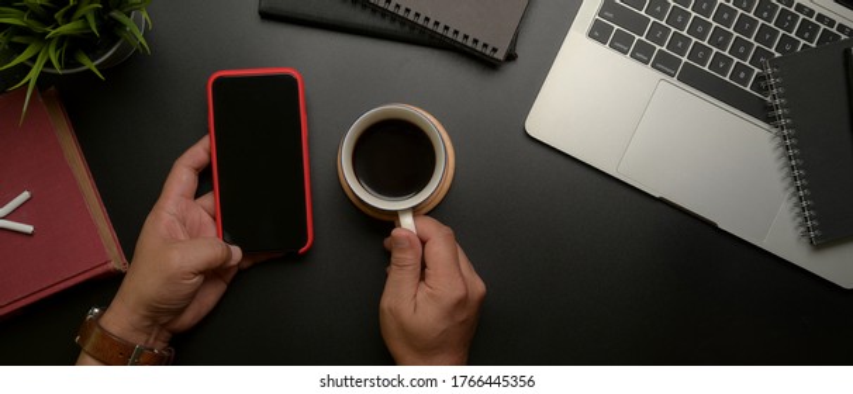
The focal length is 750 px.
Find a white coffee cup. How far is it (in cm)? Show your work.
Location: (396, 163)
Opposite edges: (396, 104), (400, 225)
Size in pixels = √((400 - 396)² + (225 - 104)²) = 121 px
True size ≈ 9.7 cm
Distance from the camera = focal length · true size / size in pixels = 750 · 9.7 / 121 = 60.1 cm
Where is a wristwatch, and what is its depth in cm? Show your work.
Location: (117, 345)
Opposite edges: (79, 331), (169, 363)
Size in pixels = √((169 - 79)² + (363 - 331)²) = 96 px
True size ≈ 7.7 cm
Distance from the camera = focal length · true size / size in pixels = 750 · 7.7 / 96 = 60.2 cm
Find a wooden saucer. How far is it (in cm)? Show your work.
Location: (424, 203)
Opposite edges: (358, 207), (455, 154)
Size in pixels = √((455 - 358)² + (207 - 154)²) = 111 px
True size ≈ 9.2 cm
Distance from the camera = focal length · true size / size in pixels = 750 · 9.2 / 111 = 62.2 cm
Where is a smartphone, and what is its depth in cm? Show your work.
Location: (261, 159)
Opposite edges: (251, 69), (270, 251)
Size in pixels = √((270 - 251)² + (251 - 69)²) = 183 px
True size ≈ 15.0 cm
Distance from the camera = focal length · true size / size in pixels = 750 · 15.0 / 183 = 61.5 cm
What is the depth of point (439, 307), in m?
0.586
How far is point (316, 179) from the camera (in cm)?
63.4
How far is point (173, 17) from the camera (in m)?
0.639
